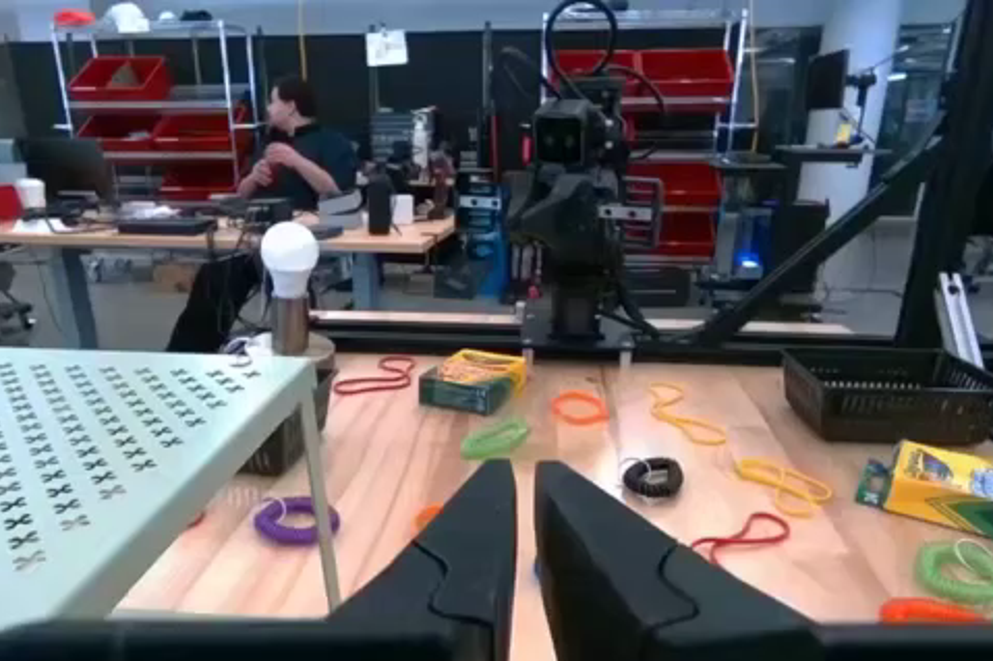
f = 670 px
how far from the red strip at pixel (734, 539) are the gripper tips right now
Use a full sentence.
The red strip at pixel (734, 539) is located 362 mm from the end effector's fingertips.
